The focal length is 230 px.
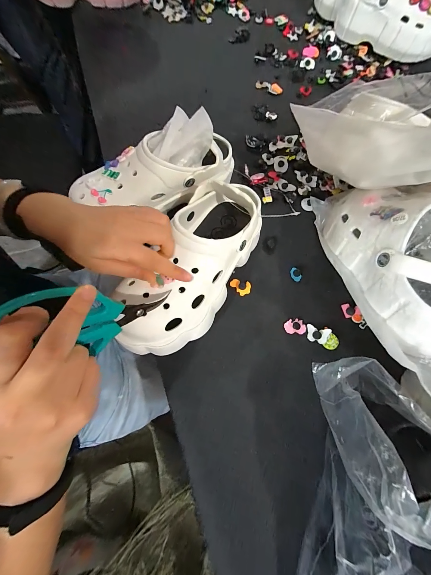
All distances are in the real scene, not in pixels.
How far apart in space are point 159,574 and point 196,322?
47.2 centimetres

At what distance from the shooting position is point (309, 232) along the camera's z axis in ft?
1.253

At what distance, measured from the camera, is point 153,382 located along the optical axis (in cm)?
48.6

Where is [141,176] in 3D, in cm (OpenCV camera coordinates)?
(-10.0, -15.1, 31.2)

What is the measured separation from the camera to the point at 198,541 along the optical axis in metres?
0.442

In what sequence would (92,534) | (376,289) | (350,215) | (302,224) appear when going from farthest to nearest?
(92,534) > (302,224) > (350,215) > (376,289)

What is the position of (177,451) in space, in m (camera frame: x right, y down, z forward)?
(-0.092, 0.400, 0.564)

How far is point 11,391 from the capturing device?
0.133 meters

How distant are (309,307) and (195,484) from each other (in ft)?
0.904

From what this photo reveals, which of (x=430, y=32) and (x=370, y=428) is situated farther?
(x=430, y=32)

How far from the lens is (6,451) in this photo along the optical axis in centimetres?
15.6

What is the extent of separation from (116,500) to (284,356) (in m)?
0.557

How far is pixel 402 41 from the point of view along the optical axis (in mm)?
523

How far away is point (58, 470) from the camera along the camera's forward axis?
0.605ft

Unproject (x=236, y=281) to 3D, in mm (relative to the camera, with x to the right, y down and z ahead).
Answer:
(33, -9, 359)

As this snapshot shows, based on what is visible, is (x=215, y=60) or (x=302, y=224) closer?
(x=302, y=224)

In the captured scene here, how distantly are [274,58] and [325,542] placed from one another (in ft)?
2.837

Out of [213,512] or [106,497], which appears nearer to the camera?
[213,512]

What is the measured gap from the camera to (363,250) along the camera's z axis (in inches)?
11.16

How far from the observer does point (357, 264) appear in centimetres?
29.4

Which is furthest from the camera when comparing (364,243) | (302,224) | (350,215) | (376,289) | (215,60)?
(215,60)

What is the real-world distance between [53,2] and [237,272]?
699mm

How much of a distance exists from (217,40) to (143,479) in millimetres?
1101
